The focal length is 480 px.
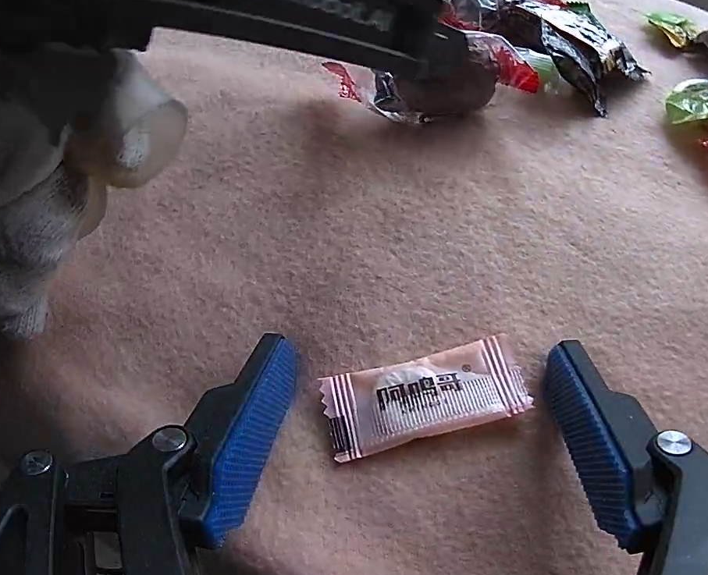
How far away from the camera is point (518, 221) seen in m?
0.15

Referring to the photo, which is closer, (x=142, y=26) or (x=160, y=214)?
(x=142, y=26)

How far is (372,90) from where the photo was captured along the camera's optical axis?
6.50 inches

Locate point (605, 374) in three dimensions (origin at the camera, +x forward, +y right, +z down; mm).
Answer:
(115, 66, 25)

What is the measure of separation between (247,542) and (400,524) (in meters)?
0.04

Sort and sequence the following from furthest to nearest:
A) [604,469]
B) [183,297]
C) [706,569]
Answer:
1. [183,297]
2. [604,469]
3. [706,569]

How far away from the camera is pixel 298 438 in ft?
0.38

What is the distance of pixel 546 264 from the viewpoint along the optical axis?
0.449ft

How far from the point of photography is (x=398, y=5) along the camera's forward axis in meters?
0.08

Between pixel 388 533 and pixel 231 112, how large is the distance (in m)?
0.17

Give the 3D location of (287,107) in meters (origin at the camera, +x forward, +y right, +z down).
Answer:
(0.190, -0.029, -0.074)

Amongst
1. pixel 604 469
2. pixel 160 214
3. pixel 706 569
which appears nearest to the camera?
pixel 706 569

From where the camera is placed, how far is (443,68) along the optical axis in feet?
0.48

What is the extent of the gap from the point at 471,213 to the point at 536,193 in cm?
2.6

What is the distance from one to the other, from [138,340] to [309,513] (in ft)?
0.23

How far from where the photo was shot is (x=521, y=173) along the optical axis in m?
0.16

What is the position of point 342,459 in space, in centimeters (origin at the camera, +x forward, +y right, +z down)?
(11.0, -0.4, 4.1)

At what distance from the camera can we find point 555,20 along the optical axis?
0.19 meters

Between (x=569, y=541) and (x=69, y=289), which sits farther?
(x=69, y=289)

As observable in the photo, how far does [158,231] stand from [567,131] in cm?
16.1

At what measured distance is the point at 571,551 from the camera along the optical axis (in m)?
0.09

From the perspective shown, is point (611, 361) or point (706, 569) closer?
point (706, 569)
